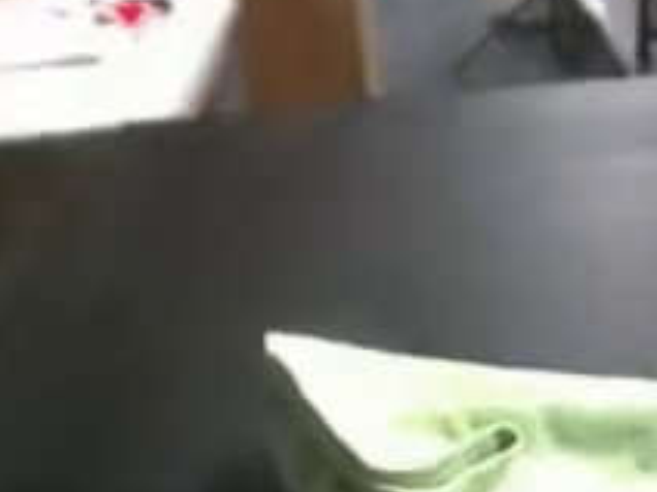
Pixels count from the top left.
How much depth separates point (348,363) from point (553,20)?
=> 320.0 centimetres
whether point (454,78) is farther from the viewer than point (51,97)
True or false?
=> true
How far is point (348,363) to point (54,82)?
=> 52.2 centimetres
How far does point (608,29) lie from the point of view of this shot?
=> 310.8 centimetres
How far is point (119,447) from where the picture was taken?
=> 31.8 centimetres
